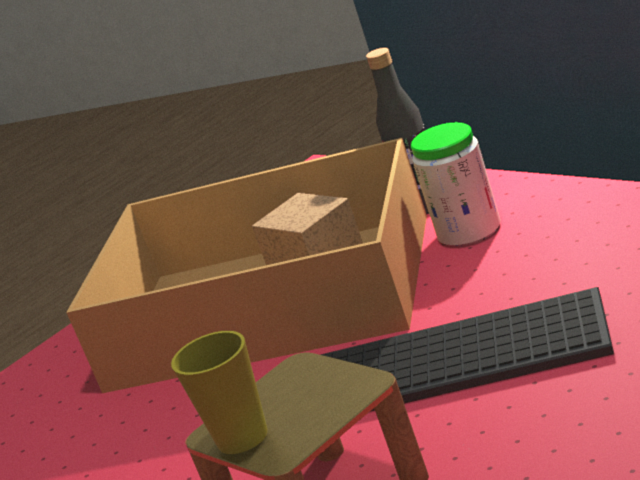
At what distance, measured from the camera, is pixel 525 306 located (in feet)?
5.365

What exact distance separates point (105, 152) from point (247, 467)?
4.513 meters

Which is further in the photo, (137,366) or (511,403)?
(137,366)

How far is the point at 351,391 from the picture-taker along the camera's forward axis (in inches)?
54.46

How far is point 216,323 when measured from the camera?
5.685ft

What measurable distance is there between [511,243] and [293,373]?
47.1 centimetres

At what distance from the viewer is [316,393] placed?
4.595 ft

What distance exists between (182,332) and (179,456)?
18.7cm

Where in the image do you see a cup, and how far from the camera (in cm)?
(223,389), 131.1 cm

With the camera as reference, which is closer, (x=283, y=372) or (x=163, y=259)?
(x=283, y=372)

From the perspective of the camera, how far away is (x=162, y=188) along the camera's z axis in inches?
203.43

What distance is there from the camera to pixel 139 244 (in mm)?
2011

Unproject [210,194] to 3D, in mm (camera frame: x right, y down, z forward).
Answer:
(-151, -63, 1987)

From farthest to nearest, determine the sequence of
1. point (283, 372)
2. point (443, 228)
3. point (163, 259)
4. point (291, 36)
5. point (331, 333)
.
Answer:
point (291, 36), point (163, 259), point (443, 228), point (331, 333), point (283, 372)

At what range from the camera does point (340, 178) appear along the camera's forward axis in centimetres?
194.9

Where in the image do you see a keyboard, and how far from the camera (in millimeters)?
[490, 346], 1576 millimeters

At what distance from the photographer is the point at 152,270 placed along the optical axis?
6.681 feet

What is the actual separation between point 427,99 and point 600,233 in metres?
0.642

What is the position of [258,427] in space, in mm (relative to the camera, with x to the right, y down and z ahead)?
(-57, 175, 1347)
